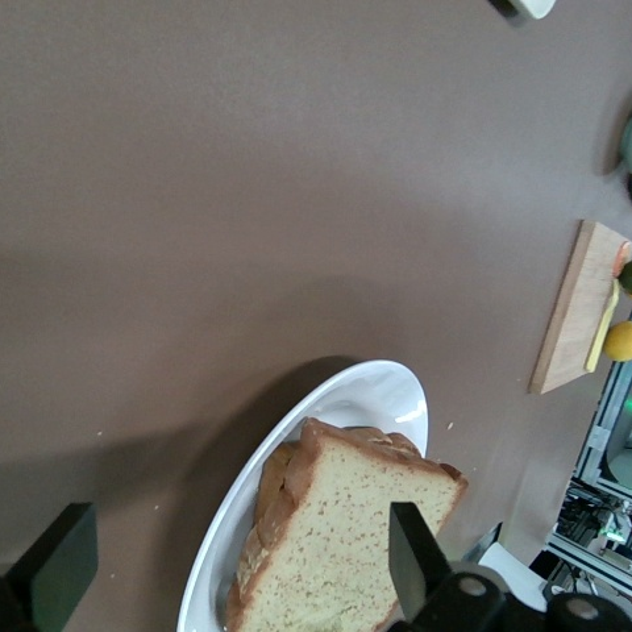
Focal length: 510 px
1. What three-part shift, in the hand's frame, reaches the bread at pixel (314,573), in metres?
0.031 to the right / 0.082 down / 0.101 forward
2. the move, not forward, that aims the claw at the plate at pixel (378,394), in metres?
0.074 to the right / 0.003 up
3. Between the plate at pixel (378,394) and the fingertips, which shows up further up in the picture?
the plate at pixel (378,394)
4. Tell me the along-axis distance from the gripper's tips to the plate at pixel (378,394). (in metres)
0.156
